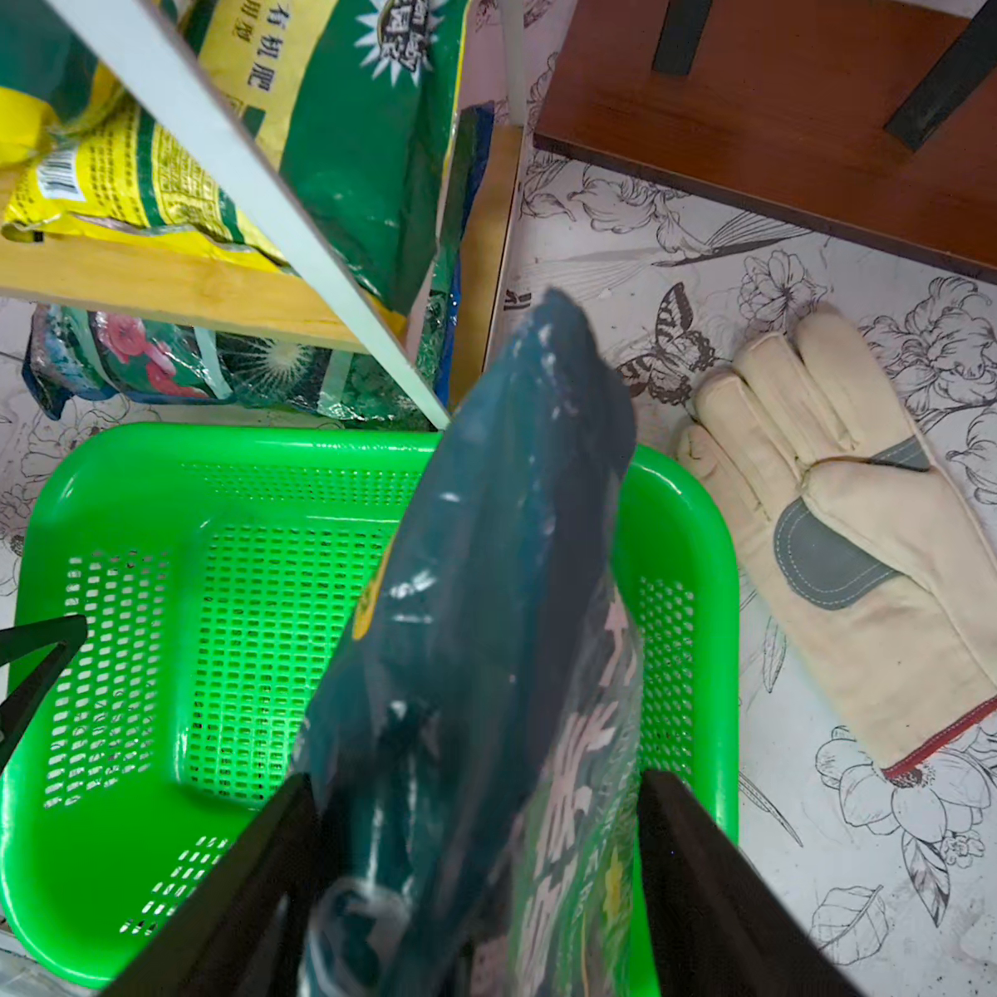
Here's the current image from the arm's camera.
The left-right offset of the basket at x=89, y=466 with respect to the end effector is 8.6 inches to the left.
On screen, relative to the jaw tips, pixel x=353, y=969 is lower.
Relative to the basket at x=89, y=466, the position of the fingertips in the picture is lower.
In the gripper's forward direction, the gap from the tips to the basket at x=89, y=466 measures 8.5 inches.
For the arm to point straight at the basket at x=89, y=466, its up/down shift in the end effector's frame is 1.5 inches down.
